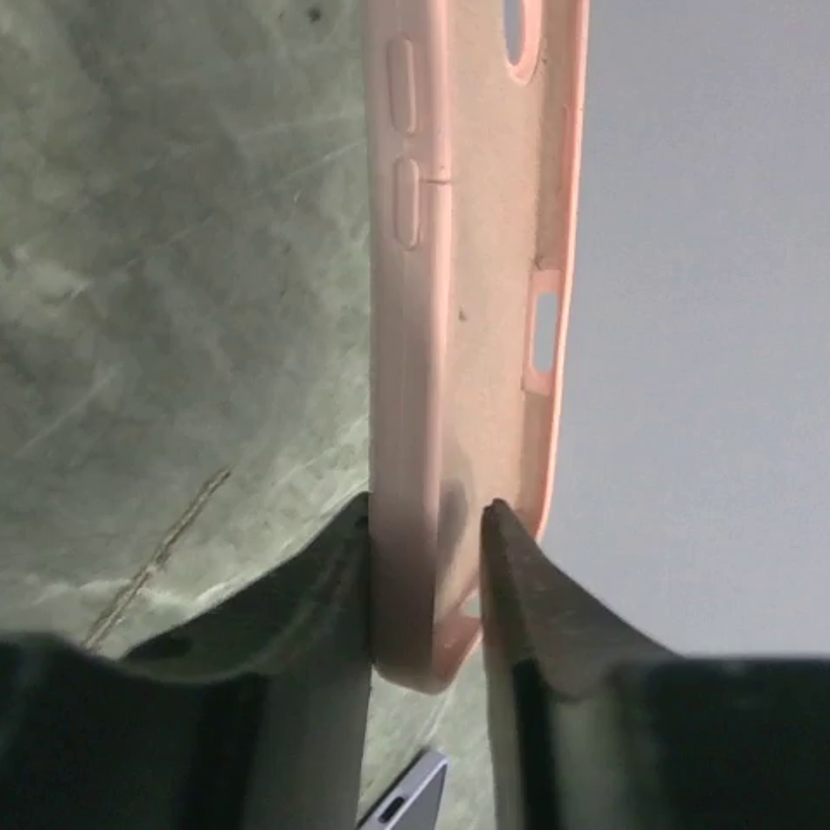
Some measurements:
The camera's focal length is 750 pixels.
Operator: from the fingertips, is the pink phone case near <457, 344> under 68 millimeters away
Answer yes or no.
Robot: yes
